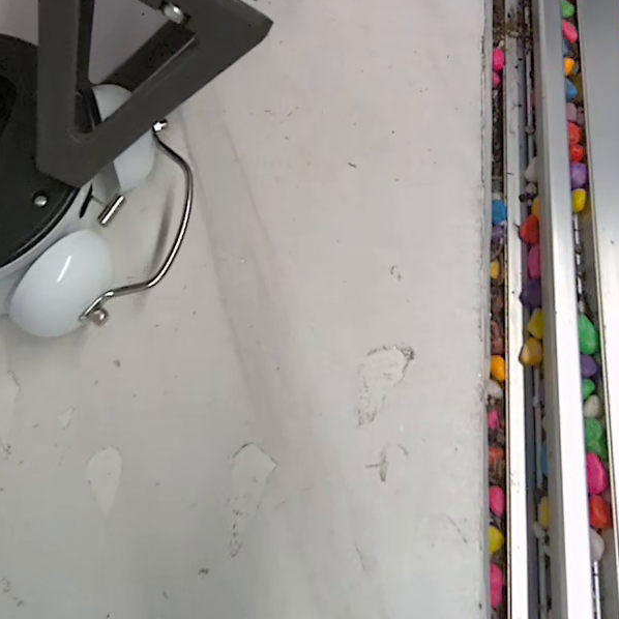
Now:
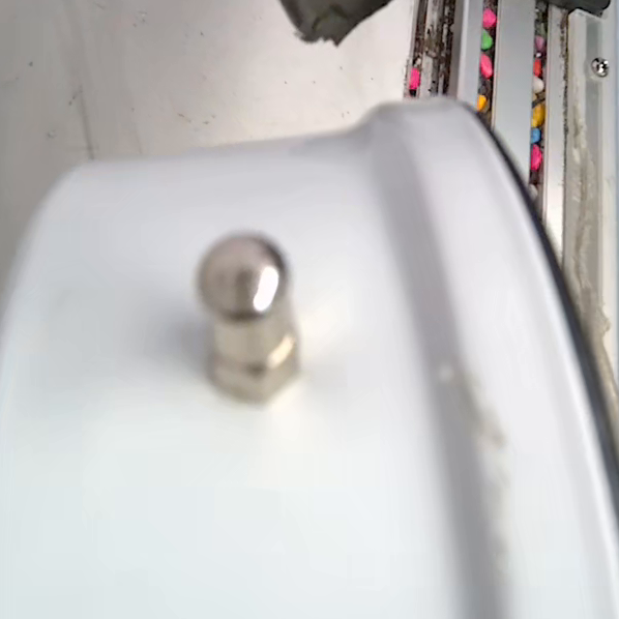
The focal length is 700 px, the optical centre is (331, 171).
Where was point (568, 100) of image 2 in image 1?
out of view
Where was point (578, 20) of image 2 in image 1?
out of view
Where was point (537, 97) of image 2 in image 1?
out of view
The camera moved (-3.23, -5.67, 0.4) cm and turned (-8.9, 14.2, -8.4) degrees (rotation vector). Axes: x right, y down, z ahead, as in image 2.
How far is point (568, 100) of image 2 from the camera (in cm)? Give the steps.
In image 1: out of view, so can't triangulate
Depth: about 34.9 cm
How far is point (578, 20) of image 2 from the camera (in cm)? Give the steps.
In image 1: out of view, so can't triangulate
Depth: about 36.4 cm
